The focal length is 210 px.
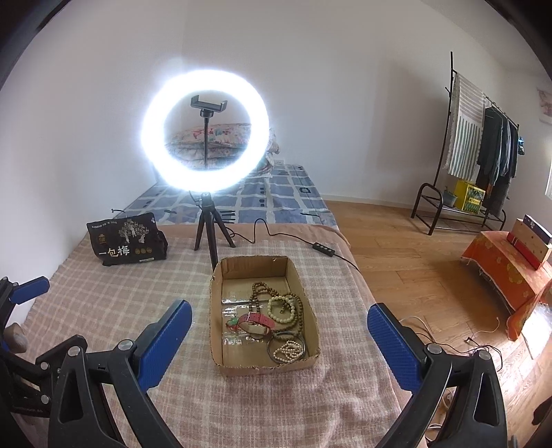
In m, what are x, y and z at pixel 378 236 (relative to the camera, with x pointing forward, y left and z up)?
(1.411, -0.725, 0.018)

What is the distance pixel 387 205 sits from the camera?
1932 mm

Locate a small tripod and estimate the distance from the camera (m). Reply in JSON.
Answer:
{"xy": [205, 132], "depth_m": 0.375}

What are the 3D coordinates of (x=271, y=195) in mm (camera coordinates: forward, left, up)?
(1042, 29, 218)

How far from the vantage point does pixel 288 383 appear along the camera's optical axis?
299mm

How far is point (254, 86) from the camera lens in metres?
1.333

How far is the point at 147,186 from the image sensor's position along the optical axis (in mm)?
1097

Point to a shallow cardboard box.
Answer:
[269,367]

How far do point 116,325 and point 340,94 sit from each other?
191.9 cm

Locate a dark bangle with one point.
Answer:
(286, 345)

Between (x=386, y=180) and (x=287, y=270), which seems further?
(x=386, y=180)

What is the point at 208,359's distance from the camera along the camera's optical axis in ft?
1.075

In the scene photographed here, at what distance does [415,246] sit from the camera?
51.87 inches

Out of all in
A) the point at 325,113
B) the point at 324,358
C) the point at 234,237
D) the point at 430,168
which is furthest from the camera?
the point at 430,168

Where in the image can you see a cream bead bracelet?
[282,308]

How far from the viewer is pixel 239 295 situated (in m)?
0.458

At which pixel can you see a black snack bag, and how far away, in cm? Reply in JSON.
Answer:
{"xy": [126, 242], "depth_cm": 49.1}

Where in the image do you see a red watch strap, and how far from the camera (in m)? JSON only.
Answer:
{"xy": [257, 320], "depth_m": 0.341}

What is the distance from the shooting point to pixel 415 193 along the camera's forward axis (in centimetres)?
184.0

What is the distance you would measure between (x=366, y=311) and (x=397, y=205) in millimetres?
1900

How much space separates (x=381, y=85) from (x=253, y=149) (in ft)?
5.575

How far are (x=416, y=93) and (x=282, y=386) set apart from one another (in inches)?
88.82

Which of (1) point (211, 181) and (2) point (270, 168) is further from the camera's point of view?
(2) point (270, 168)
